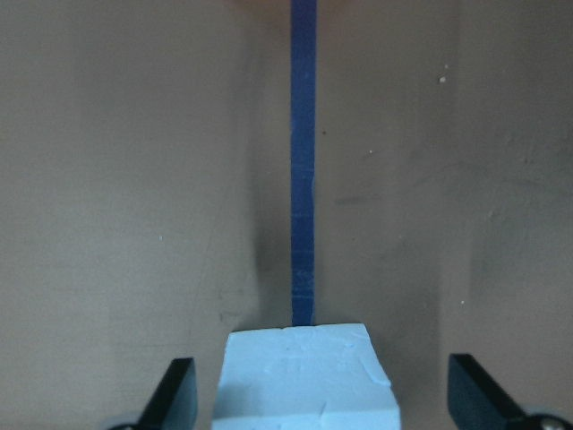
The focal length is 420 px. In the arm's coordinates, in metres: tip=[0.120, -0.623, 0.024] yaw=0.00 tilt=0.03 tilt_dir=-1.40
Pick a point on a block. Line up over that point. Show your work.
Block: pixel (293, 378)
Going straight down, the gripper lands at: (318, 365)
Gap right in the image ≈ -0.010 m
Gap up in the image ≈ 0.002 m
Image right, in the arm's axes = (cos(yaw), sin(yaw)) = (cos(0.00), sin(0.00)) = (1.000, 0.000)
Image up, in the arm's axes = (-sin(yaw), cos(yaw)) = (0.000, 1.000)
Move = gap right × image right + gap up × image up = -0.010 × (1.000, 0.000) + 0.002 × (0.000, 1.000) = (-0.010, 0.002) m
New position = tip + move = (0.120, -0.623) + (-0.010, 0.002) = (0.110, -0.621) m
Distance to move = √((-0.010)² + 0.002²) = 0.010 m
Already lined up (within 0.02 m)? 0.010 < 0.02, so yes
